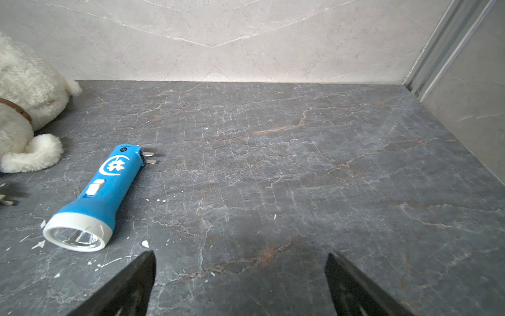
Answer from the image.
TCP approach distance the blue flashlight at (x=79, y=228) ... 4.3 centimeters.
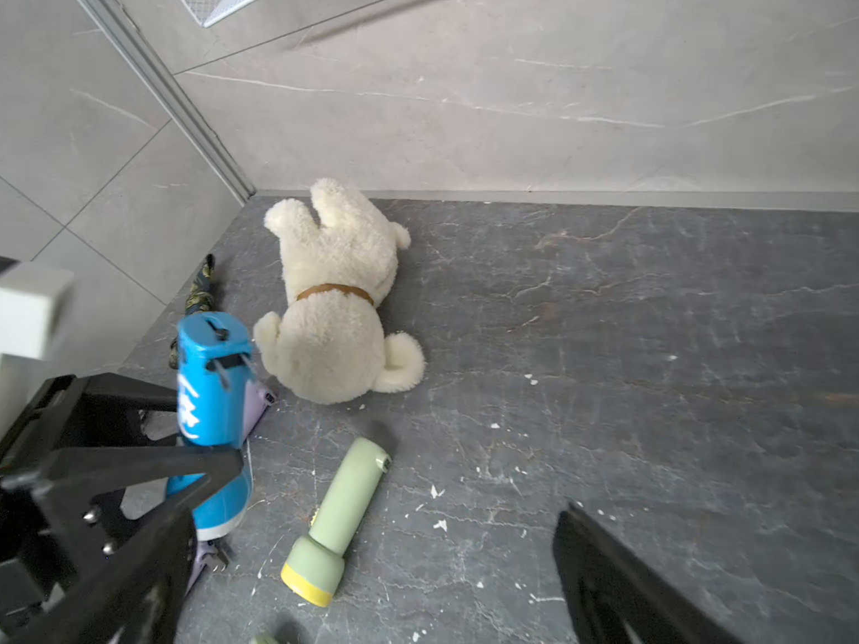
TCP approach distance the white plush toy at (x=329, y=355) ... 22.7 centimeters.
